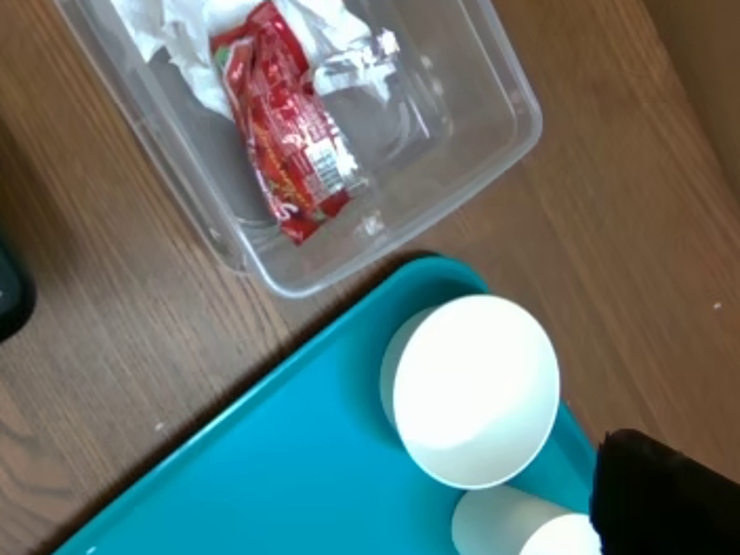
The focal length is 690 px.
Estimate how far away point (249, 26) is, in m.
0.39
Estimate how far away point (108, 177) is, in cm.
41.1
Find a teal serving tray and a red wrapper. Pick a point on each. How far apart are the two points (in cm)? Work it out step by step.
Teal serving tray: at (291, 503), depth ≈ 43.9 cm
Red wrapper: at (303, 162), depth ≈ 41.4 cm
Difference in the image plane ≈ 21.8 cm
Depth difference = 43.9 - 41.4 = 2.5 cm
Straight-line distance = √(difference in the image plane² + depth difference²) = √(21.8² + 2.5²) = 21.9 cm
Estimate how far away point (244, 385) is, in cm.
43.4
